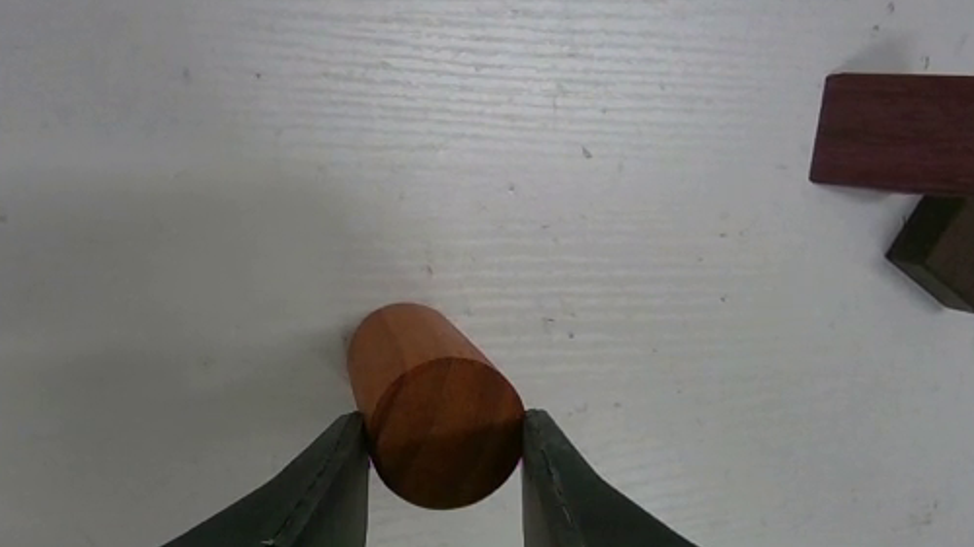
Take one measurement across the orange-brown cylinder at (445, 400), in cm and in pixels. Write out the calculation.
Physical size ≈ 2.6 cm
Edge pixels: (366, 422), (507, 383)
Apparent size = sqrt((507 - 366)^2 + (422 - 383)^2) = 146 px
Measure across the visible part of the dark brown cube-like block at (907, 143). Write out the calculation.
Physical size ≈ 3.1 cm
Edge pixels: (906, 191), (909, 74)
Apparent size = sqrt((909 - 906)^2 + (191 - 74)^2) = 117 px
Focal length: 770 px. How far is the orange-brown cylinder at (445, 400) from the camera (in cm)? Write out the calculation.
Distance from the camera = focal length * physical size / apparent size = 770 * 2.6 / 146 = 13.7 cm
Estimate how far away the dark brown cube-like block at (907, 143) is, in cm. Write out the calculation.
Distance from the camera = focal length * physical size / apparent size = 770 * 3.1 / 117 = 20.4 cm
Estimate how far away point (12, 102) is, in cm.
16.0
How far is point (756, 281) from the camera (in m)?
0.213
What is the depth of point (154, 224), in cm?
17.2
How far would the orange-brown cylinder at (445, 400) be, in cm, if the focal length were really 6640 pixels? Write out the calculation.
Distance from the camera = focal length * physical size / apparent size = 6640 * 2.6 / 146 = 118.2 cm
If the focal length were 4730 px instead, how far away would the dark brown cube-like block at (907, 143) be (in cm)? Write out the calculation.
Distance from the camera = focal length * physical size / apparent size = 4730 * 3.1 / 117 = 125.3 cm
